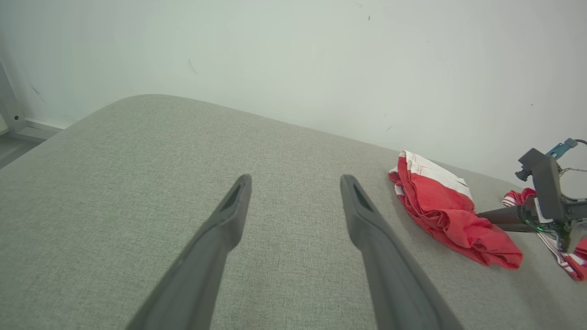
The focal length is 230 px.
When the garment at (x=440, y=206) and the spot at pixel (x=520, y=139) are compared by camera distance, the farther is the spot at pixel (x=520, y=139).
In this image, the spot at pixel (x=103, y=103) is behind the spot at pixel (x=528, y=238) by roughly 27.2 cm.
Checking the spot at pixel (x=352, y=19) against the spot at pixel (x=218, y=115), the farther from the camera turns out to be the spot at pixel (x=352, y=19).
